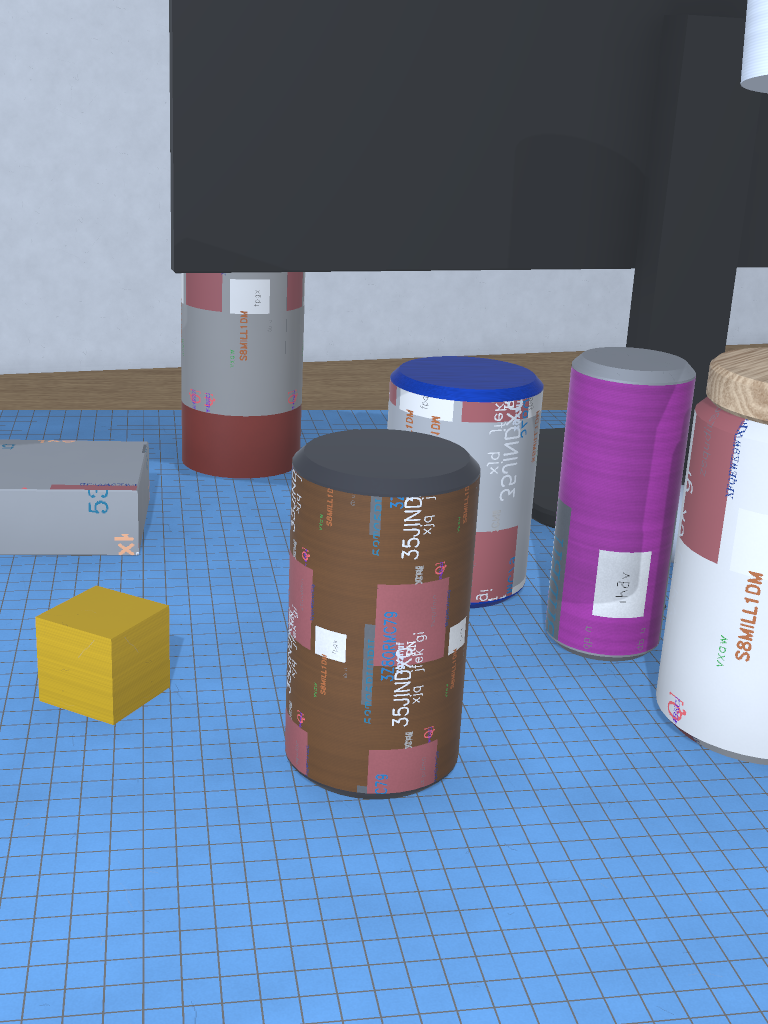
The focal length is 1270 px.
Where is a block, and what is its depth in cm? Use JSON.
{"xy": [103, 653], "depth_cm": 49.1}
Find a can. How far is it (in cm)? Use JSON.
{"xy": [378, 609], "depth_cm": 43.0}
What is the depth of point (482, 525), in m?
0.60
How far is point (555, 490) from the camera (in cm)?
76.6
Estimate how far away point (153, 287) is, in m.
3.81
